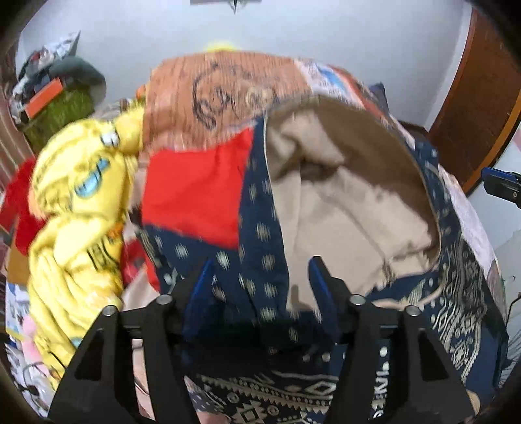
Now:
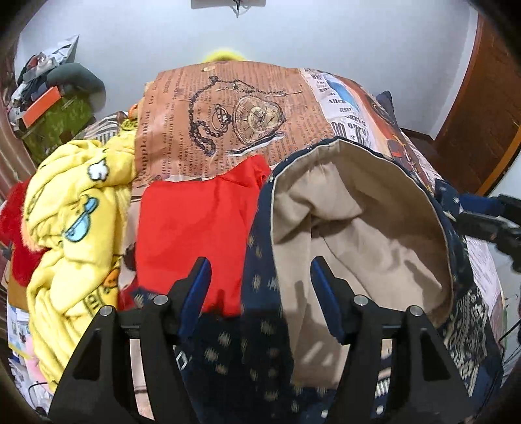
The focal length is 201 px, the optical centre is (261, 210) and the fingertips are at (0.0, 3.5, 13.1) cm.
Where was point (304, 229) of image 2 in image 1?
[294, 168]
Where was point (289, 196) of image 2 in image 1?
[279, 132]
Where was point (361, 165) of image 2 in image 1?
[342, 120]
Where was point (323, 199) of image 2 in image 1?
[308, 139]
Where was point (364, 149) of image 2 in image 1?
[342, 105]
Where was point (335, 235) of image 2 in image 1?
[322, 180]
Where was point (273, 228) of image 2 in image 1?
[268, 166]
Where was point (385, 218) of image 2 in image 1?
[367, 167]
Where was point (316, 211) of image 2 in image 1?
[303, 149]
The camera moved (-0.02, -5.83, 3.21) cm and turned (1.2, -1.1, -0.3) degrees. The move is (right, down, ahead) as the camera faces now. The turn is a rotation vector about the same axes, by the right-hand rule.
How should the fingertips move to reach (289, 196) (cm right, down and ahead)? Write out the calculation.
Same point in image 1: (279, 132)
Lens distortion: small
Without the rotation = (279, 132) rotated by (-1.2, 1.1, 0.3) degrees = (283, 137)
Disparity in y = 137 - 196 = -59 px
Pixels from centre = 137 - 210 = -73 px
Depth = (focal length * move down - pixels from centre * move ahead) / disparity = (201 * (-5.83) - (-73) * 3.21) / (-59) = (-1171.83 - (-234.33)) / (-59) = -937.5 / (-59) = 15.9 cm
Right of the camera = (x - centre x) * depth / focal length = (289 - 261) * 15.9 / 201 = 2.2 cm
Down from the camera = (y - centre y) * depth / focal length = (196 - 210) * 15.9 / 201 = -1.1 cm
Offset = (right, down, depth) - fingertips = (2.2, -1.1, 15.9) - (0.0, 3.5, 13.1) = (2.2, -4.6, 2.8) cm
Is that point where the fingertips would close? no
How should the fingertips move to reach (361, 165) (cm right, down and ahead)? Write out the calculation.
Same point in image 1: (342, 120)
Lens distortion: too large to triangulate
Estimated depth ~ 15.9 cm
Right of the camera ~ 8.9 cm
Down from the camera ~ -4.0 cm
Offset = (right, down, depth) - fingertips = (8.9, -4.0, 15.9) - (0.0, 3.5, 13.1) = (8.9, -7.5, 2.8) cm
Is that point where the fingertips would close? no
